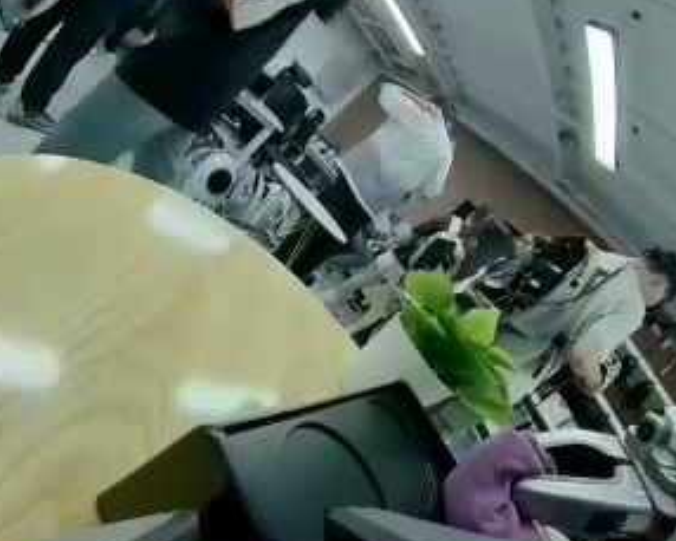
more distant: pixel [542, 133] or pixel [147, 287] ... pixel [542, 133]
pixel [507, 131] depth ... 4.71 m
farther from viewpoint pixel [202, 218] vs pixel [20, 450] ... pixel [202, 218]
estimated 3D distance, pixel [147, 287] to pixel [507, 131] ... 5.39 m
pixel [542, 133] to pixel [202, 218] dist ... 4.89 m
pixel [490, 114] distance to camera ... 4.92 m
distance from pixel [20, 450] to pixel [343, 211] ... 2.12 m
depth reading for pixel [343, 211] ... 2.17 m
